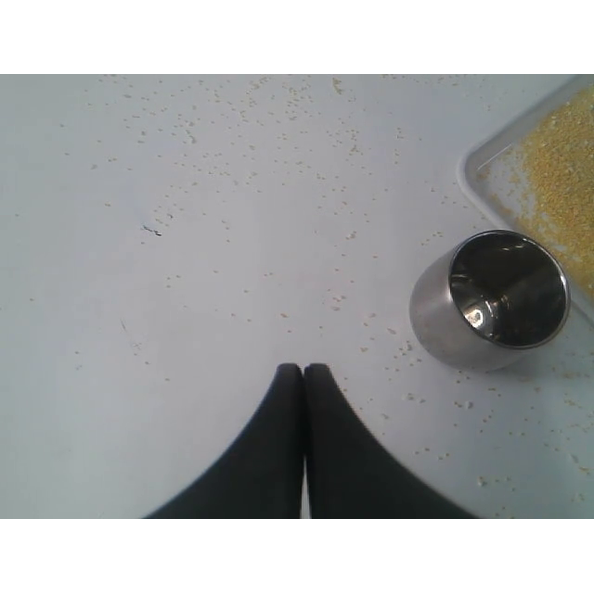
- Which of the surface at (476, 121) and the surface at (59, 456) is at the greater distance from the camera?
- The surface at (476, 121) lies farther out.
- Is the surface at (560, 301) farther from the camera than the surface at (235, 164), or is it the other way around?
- I think the surface at (235, 164).
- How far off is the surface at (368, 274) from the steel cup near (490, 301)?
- It's about 8.4 cm.
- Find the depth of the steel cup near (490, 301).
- It's roughly 31.2 cm from the lens.
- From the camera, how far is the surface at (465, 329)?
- Approximately 24.5 cm.
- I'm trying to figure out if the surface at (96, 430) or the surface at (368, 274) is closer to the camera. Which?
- Pretty sure it's the surface at (96, 430).
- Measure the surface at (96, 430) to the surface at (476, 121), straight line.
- I get 37.3 cm.
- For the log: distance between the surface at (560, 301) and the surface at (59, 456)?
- I get 30.2 cm.
